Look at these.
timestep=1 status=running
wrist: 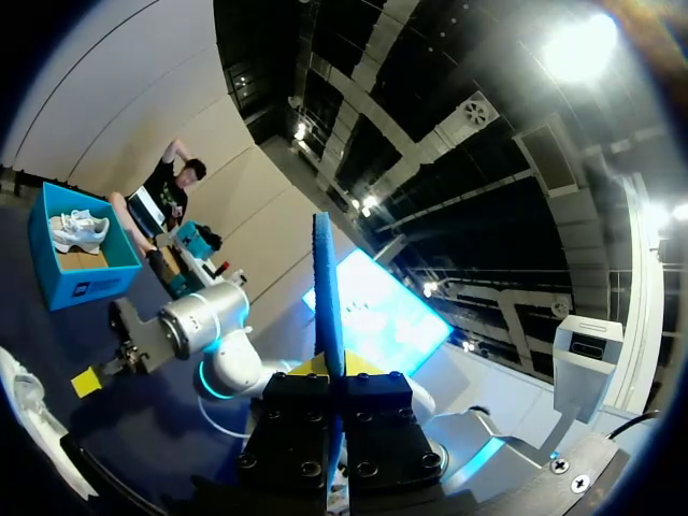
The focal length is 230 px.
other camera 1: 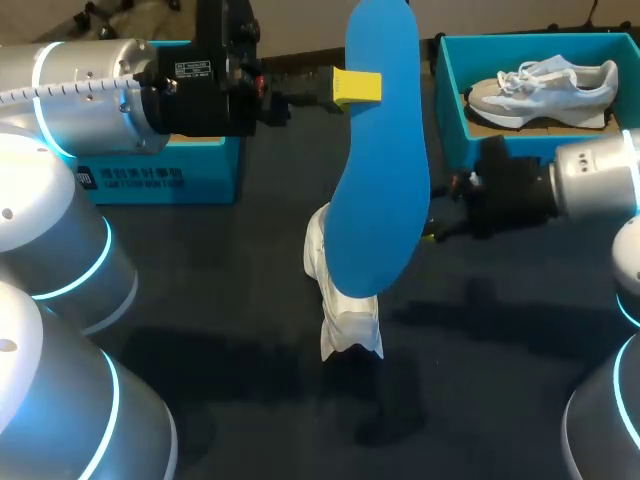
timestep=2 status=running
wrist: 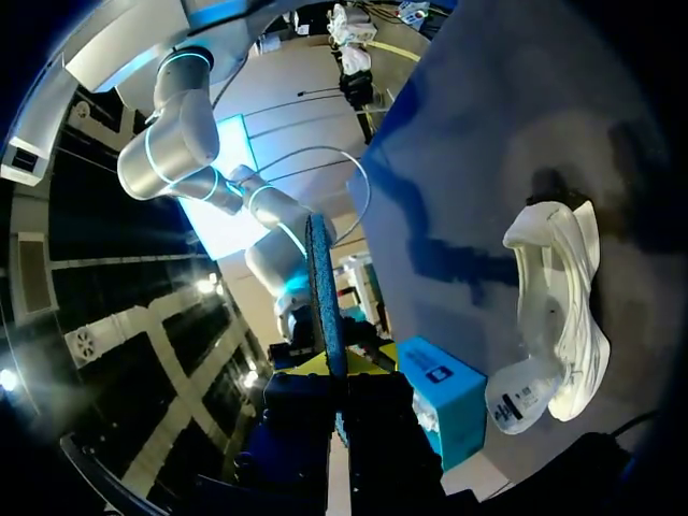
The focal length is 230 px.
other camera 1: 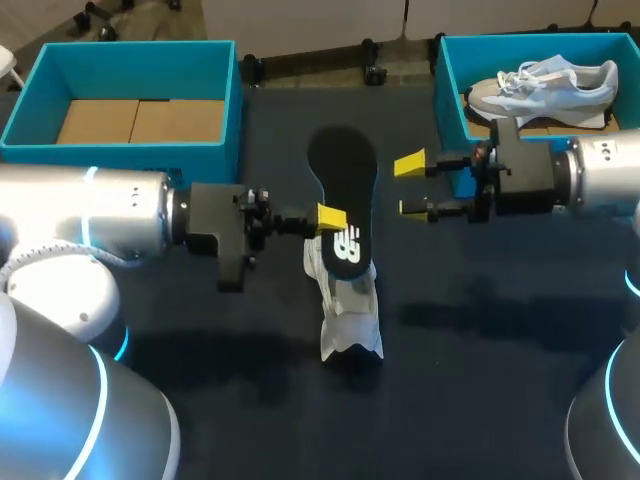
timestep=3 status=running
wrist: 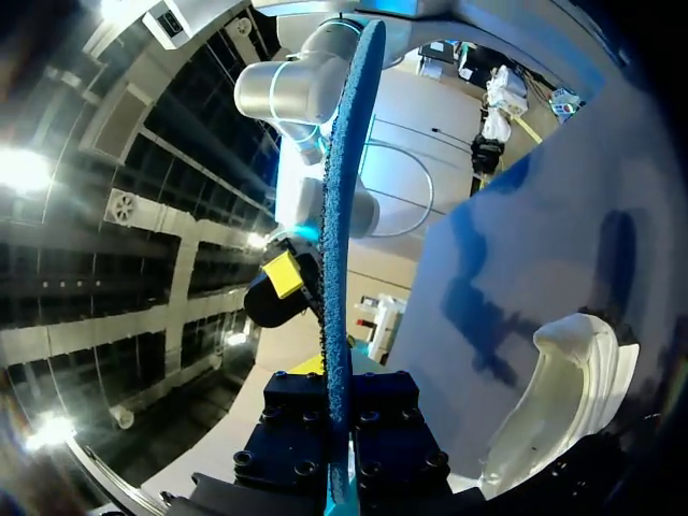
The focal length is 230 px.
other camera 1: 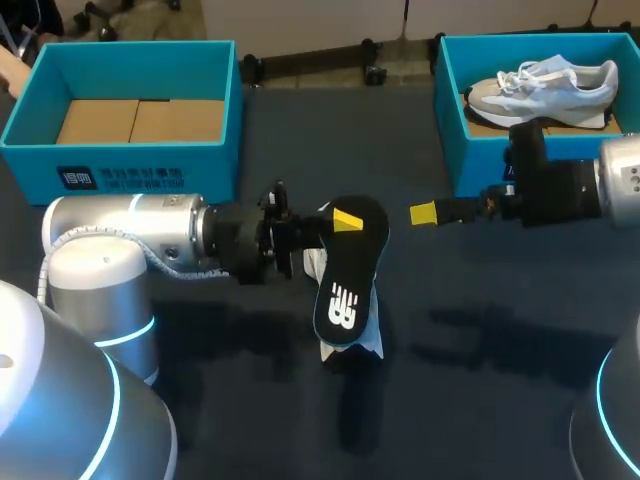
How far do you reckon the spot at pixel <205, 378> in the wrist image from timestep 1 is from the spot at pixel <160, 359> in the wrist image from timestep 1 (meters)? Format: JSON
{"value_m": 0.11}

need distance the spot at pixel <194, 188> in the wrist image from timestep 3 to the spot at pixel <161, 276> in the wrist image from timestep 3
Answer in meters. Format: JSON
{"value_m": 1.93}

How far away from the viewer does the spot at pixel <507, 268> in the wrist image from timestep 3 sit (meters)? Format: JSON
{"value_m": 0.32}

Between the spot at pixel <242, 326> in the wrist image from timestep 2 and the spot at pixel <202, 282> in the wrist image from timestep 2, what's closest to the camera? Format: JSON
{"value": "spot at pixel <202, 282> in the wrist image from timestep 2"}

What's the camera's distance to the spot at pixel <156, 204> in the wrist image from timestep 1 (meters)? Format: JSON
{"value_m": 1.33}

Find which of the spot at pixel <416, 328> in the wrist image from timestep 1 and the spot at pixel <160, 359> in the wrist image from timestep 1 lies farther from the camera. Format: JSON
{"value": "spot at pixel <416, 328> in the wrist image from timestep 1"}

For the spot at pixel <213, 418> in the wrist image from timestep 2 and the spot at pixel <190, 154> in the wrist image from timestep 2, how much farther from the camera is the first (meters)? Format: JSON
{"value_m": 3.49}

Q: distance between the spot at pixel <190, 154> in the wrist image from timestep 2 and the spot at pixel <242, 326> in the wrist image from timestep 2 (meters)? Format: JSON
{"value_m": 7.25}

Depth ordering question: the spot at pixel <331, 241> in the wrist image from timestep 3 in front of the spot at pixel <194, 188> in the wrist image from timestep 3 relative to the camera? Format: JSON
{"value": true}

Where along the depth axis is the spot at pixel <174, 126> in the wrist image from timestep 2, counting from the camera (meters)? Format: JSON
{"value_m": 0.21}

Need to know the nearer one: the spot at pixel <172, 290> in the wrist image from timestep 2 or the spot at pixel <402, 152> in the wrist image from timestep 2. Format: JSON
{"value": "spot at pixel <402, 152> in the wrist image from timestep 2"}

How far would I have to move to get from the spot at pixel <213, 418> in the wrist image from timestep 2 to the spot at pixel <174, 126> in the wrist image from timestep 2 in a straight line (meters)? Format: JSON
{"value_m": 5.87}

